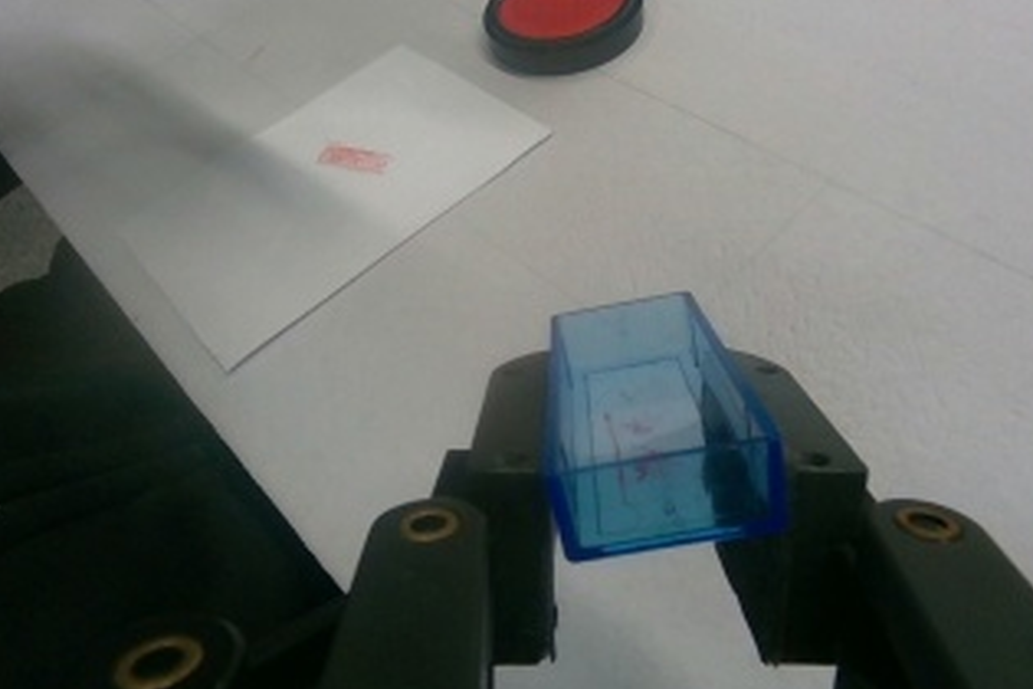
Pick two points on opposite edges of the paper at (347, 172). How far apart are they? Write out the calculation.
Real size ≈ 14.6 cm
Opposite edges: (170, 302), (467, 85)
Size in pixels = sqrt((467 - 170)^2 + (302 - 85)^2) = 368 px
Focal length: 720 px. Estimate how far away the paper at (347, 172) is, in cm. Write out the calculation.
Depth = focal length * real size / size in pixels = 720 * 14.6 / 368 = 28.6 cm
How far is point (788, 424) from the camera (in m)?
0.08
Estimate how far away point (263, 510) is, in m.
0.22
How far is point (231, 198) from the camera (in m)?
0.28
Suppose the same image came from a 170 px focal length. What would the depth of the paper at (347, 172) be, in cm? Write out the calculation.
Depth = focal length * real size / size in pixels = 170 * 14.6 / 368 = 6.7 cm
